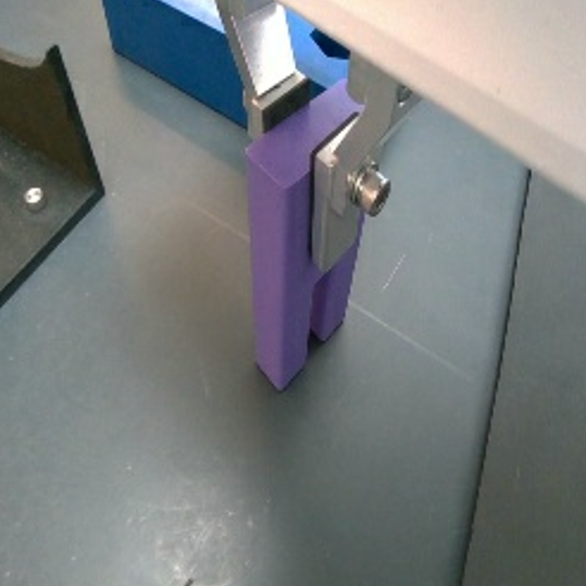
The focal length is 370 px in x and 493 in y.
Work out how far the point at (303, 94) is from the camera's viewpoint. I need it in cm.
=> 14.3
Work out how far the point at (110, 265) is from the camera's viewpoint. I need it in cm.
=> 21.6
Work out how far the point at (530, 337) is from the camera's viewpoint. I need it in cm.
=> 19.8
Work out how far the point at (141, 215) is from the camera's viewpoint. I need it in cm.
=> 23.5
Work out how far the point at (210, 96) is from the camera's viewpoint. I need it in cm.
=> 28.2
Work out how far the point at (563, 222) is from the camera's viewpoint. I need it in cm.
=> 22.7
